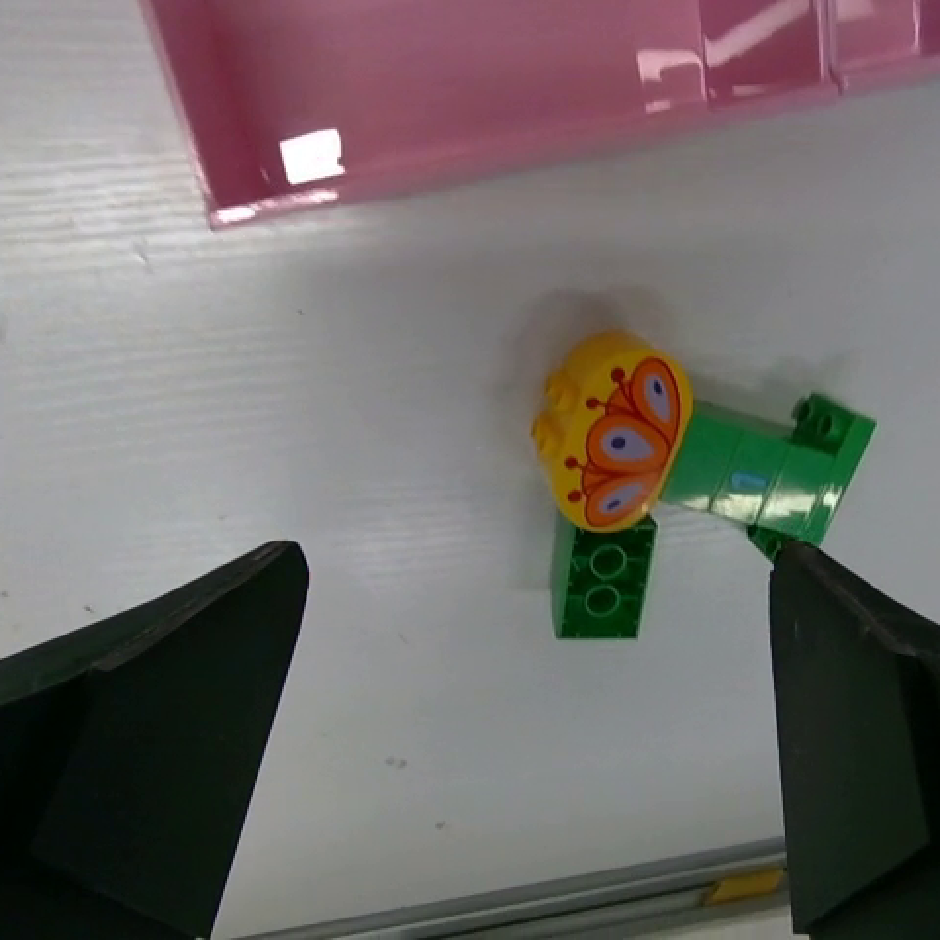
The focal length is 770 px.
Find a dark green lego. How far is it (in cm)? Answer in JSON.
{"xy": [600, 568], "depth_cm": 27.8}
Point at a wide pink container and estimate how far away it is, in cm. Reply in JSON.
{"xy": [316, 102], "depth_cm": 22.6}
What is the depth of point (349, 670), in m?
0.299
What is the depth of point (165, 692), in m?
0.095
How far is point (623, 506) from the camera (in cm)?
25.7
